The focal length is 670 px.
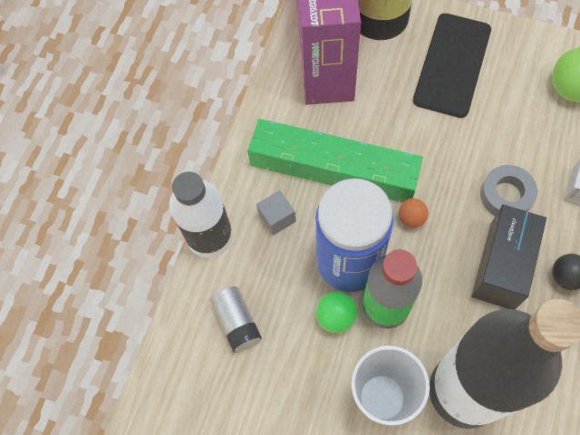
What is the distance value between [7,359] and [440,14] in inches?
44.53

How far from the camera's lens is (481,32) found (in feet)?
2.78

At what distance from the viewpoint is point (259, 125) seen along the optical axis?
30.45 inches

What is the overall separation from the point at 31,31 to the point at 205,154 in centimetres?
59.5

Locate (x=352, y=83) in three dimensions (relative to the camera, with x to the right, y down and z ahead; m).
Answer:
(0.073, -0.157, 0.790)

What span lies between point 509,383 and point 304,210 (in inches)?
13.67

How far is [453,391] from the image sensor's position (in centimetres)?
58.0

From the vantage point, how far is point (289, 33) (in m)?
0.87

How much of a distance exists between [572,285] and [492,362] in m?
0.26

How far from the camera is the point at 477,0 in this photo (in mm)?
1745

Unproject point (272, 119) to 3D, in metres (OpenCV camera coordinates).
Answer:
(-0.021, -0.120, 0.822)

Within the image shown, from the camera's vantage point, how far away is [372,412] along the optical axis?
68.3 cm

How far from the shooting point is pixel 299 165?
759 millimetres

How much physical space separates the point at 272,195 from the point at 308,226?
0.06 meters

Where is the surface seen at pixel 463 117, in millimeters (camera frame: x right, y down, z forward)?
(210, -121, 808)

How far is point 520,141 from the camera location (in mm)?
795

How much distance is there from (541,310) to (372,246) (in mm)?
220

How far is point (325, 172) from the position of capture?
0.76m

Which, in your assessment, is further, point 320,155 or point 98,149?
point 98,149
